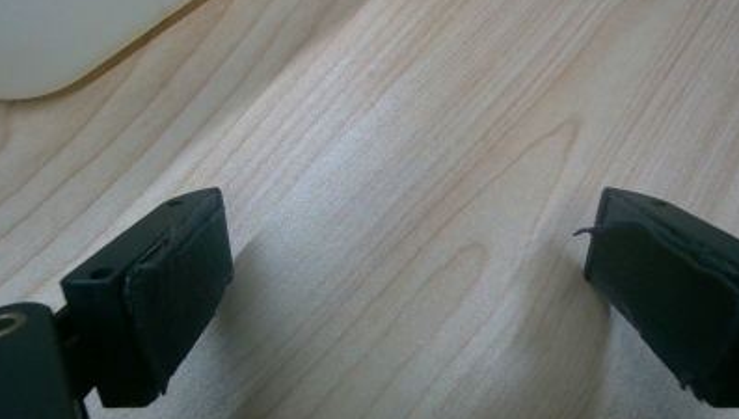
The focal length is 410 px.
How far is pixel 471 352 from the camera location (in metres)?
0.090

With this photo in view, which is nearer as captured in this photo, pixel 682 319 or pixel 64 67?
pixel 682 319

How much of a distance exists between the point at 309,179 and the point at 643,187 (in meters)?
0.089

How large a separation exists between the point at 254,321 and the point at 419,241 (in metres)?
0.044

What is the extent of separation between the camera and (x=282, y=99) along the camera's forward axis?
0.395 ft

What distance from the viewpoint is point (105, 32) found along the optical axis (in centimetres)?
12.4

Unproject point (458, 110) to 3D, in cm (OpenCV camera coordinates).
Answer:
(2.6, -2.9, 11.8)

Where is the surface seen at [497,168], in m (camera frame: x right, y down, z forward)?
(0.035, -0.011, 0.109)

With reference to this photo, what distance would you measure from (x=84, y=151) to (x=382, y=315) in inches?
3.72

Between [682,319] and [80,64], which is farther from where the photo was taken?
[80,64]

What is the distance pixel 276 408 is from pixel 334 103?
0.268 feet

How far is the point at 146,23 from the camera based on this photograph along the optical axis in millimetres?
127

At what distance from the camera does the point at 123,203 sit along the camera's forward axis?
107 millimetres

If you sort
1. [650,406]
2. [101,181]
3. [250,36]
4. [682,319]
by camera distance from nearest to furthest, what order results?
[682,319], [650,406], [101,181], [250,36]

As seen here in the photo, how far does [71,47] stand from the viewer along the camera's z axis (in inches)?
4.89

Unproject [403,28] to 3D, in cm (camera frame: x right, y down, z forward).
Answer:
(1.1, -5.9, 13.1)

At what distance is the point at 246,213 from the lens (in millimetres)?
105

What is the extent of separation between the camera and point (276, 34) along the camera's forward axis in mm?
131

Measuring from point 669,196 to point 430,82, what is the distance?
0.237 ft

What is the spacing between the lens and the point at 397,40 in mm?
129

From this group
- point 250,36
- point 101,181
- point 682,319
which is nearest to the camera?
point 682,319

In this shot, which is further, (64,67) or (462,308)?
(64,67)

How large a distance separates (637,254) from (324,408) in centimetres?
6.9
